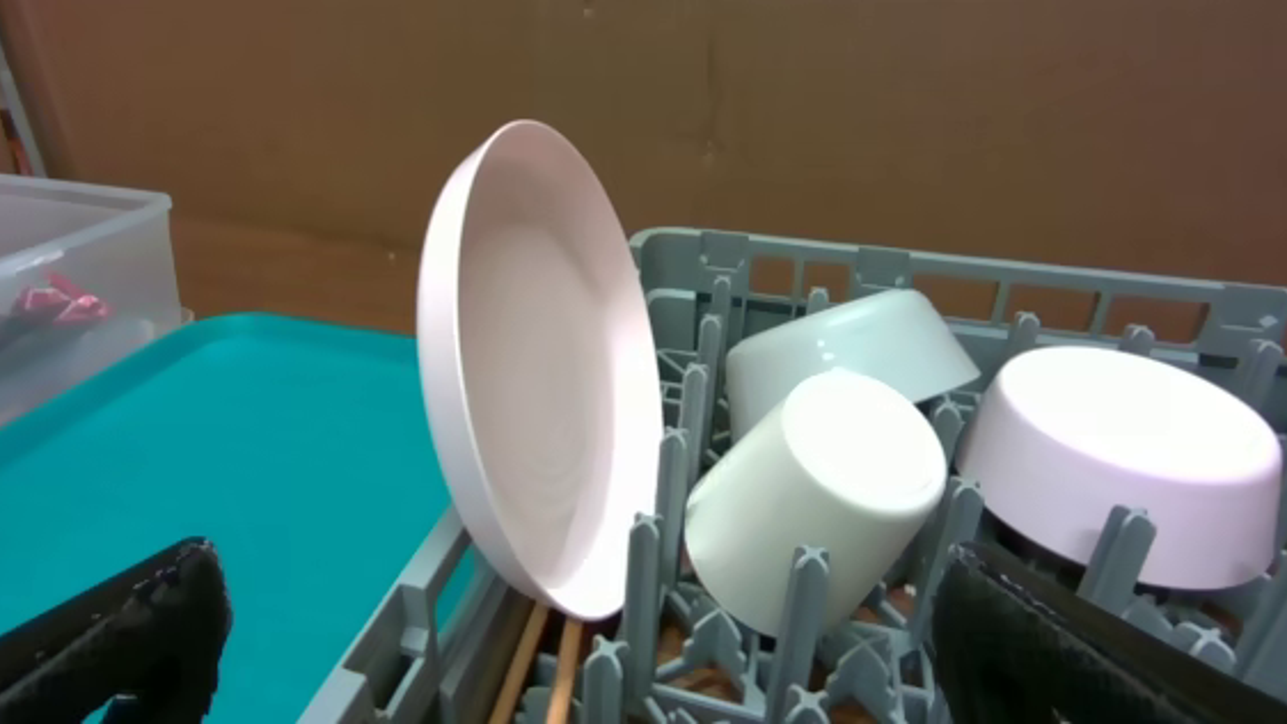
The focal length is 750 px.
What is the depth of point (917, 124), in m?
0.526
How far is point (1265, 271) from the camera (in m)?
0.486
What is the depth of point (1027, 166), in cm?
51.1
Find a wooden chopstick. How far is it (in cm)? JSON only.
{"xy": [520, 665], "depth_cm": 26.4}
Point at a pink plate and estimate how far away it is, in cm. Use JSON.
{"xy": [541, 381], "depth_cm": 30.2}
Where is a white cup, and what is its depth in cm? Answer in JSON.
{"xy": [830, 479], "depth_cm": 22.9}
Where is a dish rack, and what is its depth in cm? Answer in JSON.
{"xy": [417, 670], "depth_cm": 20.4}
